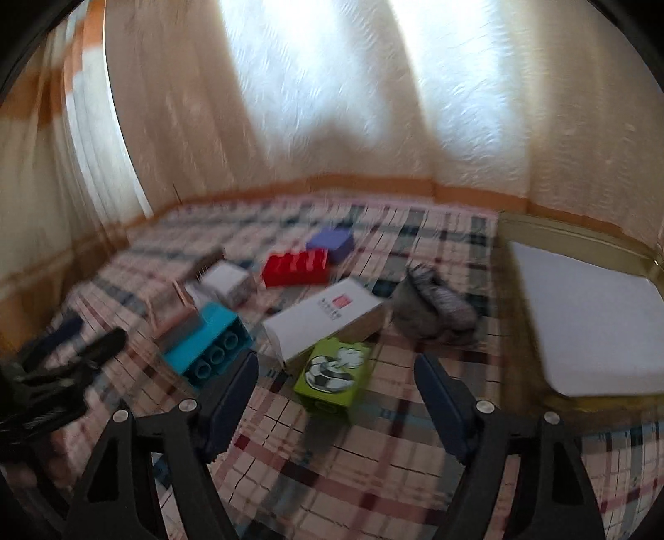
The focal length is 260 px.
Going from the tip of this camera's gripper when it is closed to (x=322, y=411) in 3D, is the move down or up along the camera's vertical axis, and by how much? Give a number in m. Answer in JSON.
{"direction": "down", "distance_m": 0.036}

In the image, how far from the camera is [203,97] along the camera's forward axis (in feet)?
1.07

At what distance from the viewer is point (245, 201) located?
1.515 ft

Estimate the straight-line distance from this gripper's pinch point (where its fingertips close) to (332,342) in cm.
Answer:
1.9

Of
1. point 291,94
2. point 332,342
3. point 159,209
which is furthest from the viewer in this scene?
point 159,209

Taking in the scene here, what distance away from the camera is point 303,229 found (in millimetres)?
334

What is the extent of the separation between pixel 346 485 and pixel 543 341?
0.17 meters

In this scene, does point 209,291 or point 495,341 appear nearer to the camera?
point 495,341

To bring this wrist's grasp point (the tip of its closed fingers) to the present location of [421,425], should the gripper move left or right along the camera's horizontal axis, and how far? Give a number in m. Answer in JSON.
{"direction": "right", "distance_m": 0.049}

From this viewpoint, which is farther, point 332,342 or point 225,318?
point 225,318

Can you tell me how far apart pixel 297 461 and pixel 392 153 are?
36.1 centimetres

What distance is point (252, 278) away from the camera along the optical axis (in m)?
0.24

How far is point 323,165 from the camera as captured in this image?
39.7cm

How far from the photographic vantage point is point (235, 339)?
0.598ft

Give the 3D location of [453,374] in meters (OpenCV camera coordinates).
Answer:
(0.078, 0.058, 0.148)

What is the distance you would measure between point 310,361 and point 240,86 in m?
0.41

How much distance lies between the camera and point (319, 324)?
0.17 meters

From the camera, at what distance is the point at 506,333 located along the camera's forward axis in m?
0.15

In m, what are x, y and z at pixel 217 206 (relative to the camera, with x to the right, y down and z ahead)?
(-0.255, -0.174, 0.495)

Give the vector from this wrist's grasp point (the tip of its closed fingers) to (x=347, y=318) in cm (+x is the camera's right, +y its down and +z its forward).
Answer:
(0.8, -1.5, 3.9)

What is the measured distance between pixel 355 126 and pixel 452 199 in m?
0.18

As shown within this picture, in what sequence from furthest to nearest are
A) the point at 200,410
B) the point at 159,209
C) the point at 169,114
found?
the point at 159,209 > the point at 169,114 > the point at 200,410

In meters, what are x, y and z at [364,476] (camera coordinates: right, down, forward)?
(0.016, 0.102, 0.109)

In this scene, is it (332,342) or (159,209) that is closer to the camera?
(332,342)

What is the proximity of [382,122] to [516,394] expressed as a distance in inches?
13.11

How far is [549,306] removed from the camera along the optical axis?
0.16 meters

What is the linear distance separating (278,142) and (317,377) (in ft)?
1.23
